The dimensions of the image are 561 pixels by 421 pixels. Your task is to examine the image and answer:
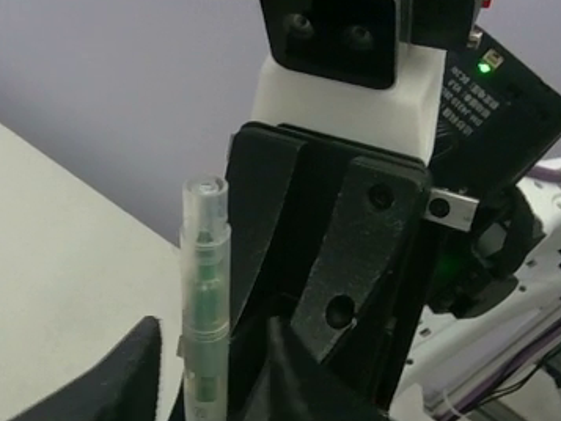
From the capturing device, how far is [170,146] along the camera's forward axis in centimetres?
75.5

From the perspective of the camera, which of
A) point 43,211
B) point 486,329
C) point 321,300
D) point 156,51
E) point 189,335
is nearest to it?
point 189,335

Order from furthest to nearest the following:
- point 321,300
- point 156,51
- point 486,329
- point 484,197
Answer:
point 156,51 > point 486,329 > point 484,197 > point 321,300

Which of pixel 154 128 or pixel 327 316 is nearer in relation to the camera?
pixel 327 316

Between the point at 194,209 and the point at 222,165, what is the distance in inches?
25.30

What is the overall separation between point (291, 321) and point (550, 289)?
1.270 ft

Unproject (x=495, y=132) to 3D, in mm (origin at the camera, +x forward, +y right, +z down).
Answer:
(240, 81, -29)

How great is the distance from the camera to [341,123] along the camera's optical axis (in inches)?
7.45

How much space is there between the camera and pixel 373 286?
16.4 cm

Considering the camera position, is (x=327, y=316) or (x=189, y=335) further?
(x=327, y=316)

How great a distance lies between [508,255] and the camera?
1.026 ft

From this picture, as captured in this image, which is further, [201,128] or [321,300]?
[201,128]

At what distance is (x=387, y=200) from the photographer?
6.70 inches

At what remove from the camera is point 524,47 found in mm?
648

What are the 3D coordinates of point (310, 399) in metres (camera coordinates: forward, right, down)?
(0.093, 0.005, 0.029)

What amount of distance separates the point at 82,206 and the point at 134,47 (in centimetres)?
19.3

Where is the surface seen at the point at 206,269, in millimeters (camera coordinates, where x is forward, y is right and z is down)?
(120, -15, 12)

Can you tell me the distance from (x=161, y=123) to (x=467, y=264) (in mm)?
524

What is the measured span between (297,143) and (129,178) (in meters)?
0.630

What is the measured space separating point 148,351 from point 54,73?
69.1 cm

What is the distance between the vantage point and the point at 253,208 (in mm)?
178

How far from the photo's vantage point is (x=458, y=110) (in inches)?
9.57

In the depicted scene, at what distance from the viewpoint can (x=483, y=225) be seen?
0.285 meters
